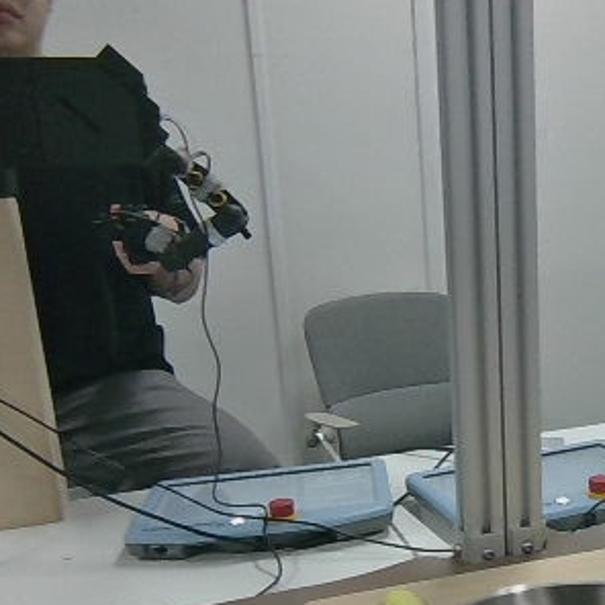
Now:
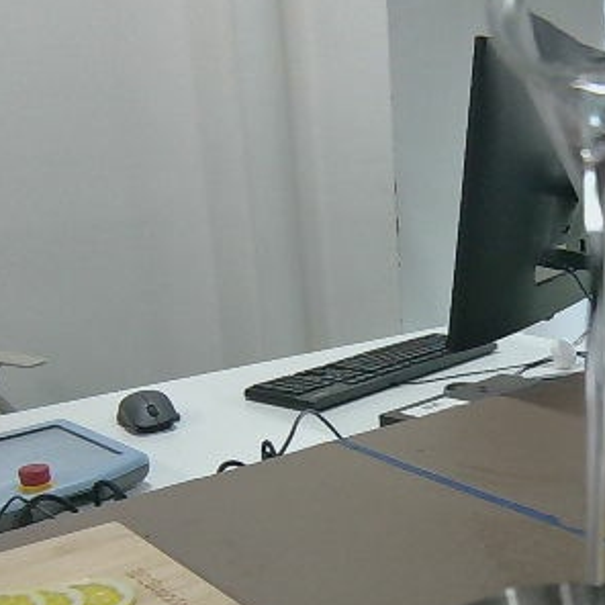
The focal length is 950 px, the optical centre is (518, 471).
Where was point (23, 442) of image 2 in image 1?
[575, 456]
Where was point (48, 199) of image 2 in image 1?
[552, 248]
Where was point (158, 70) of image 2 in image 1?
out of view
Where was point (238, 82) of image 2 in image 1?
out of view
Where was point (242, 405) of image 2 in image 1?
out of view
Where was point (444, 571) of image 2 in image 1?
out of view
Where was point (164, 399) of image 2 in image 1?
out of view
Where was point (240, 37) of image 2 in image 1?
out of view
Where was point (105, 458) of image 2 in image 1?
out of view
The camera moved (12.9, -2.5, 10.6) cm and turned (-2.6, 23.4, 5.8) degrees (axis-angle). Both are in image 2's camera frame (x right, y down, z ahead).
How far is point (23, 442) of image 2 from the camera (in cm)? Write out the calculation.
Same point in image 1: (575, 456)
Lens distortion: small
Without the rotation = (575, 456) rotated by (2.6, -23.4, -5.8) degrees = (169, 425)
Disparity in x = 169 - 23 = 146 px
Pixels from centre = 169 - 518 = -349 px
Depth = (focal length * move right - pixels from centre * move ahead) / disparity = (950 * 12.9 - (-349) * 10.6) / 146 = (12255 - (-3699.4)) / 146 = 15954.4 / 146 = 109.3 cm
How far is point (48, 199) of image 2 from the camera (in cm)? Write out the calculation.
Same point in image 1: (552, 248)
Lens distortion: small
Without the rotation = (552, 248) rotated by (2.6, -23.4, -5.8) degrees = (117, 200)
Disparity in x = 117 - 48 = 69 px
Pixels from centre = 117 - 518 = -401 px
Depth = (focal length * move right - pixels from centre * move ahead) / disparity = (950 * 12.9 - (-401) * 10.6) / 69 = (12255 - (-4250.6)) / 69 = 16505.6 / 69 = 239.2 cm
